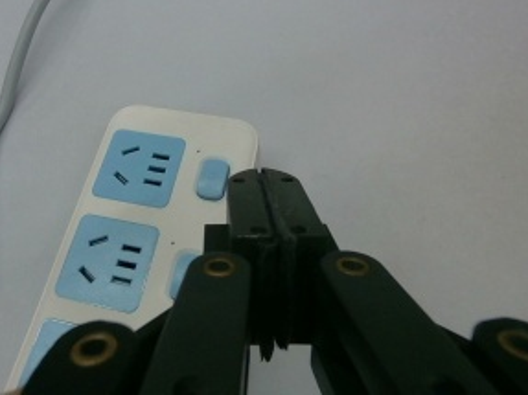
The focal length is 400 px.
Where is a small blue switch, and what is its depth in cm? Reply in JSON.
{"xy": [216, 169], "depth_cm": 17.1}
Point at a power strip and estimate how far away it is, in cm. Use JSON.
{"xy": [172, 153], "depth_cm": 17.7}
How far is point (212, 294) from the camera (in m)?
0.066
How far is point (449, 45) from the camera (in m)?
0.230
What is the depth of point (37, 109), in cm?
23.0
